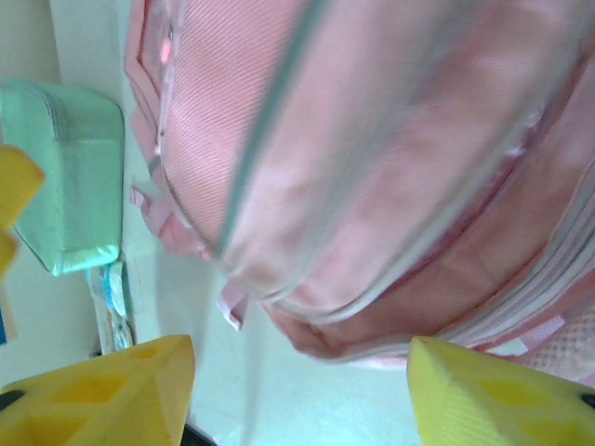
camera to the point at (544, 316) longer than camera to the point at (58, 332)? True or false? false
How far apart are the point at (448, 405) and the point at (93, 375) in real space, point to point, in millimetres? It's about 70mm.
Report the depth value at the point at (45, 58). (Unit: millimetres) 661mm.
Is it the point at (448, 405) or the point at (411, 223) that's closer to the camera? Looks like the point at (448, 405).
